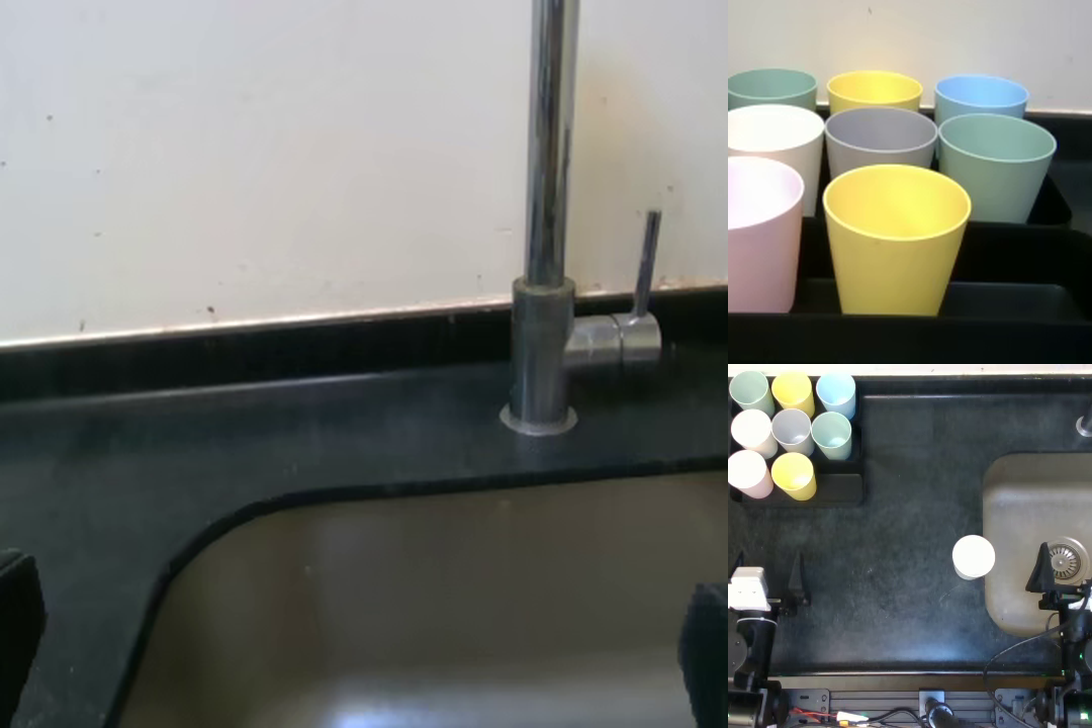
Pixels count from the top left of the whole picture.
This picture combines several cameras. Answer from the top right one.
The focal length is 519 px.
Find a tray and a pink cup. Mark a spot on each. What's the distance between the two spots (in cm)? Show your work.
Tray: at (897, 335), depth ≈ 26.5 cm
Pink cup: at (730, 236), depth ≈ 24.5 cm
Gap in the image plane ≈ 9.5 cm
Depth gap = 26.5 − 24.5 = 2.0 cm
Distance = √(gap in the image plane² + depth gap²) = √(9.5² + 2.0²) = 9.7 cm
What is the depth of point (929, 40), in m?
0.442
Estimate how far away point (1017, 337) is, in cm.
26.4
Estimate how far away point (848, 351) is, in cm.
27.4
